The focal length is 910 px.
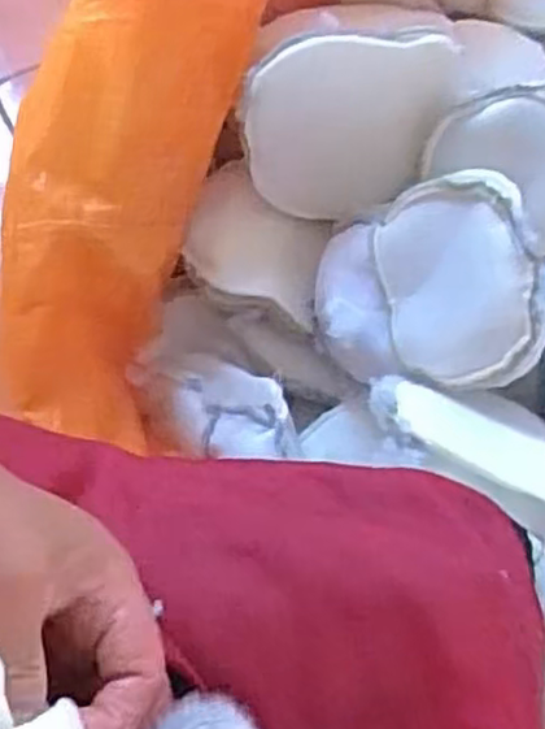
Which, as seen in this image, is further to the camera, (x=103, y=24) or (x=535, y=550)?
(x=103, y=24)

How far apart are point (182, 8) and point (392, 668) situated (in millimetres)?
433

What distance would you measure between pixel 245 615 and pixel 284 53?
0.38 metres

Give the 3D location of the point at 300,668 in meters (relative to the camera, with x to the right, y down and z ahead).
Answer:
(0.011, 0.128, 0.395)

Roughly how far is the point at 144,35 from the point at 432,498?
35.7 cm

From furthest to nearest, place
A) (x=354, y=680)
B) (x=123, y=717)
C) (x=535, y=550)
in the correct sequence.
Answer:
(x=535, y=550)
(x=354, y=680)
(x=123, y=717)

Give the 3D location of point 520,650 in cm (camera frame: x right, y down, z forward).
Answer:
(10.5, 12.1, 40.4)

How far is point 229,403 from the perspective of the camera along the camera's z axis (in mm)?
643

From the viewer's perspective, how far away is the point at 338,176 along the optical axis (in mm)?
671

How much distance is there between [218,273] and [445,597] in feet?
1.13

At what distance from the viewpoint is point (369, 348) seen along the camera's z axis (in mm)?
634

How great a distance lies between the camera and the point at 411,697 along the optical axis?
39.0cm

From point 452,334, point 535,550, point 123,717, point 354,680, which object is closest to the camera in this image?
point 123,717

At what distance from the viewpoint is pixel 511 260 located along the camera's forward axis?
22.64 inches

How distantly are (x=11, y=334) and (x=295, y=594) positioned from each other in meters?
0.30

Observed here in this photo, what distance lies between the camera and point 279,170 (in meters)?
0.67

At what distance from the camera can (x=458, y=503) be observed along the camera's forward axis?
0.48 m

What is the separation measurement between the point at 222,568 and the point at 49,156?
1.102ft

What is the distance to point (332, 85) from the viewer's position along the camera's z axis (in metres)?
0.62

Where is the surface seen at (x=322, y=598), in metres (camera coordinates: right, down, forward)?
(0.021, 0.102, 0.411)

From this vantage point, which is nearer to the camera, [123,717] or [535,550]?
[123,717]

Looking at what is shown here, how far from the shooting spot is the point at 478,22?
2.396 ft

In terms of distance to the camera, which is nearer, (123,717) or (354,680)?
(123,717)
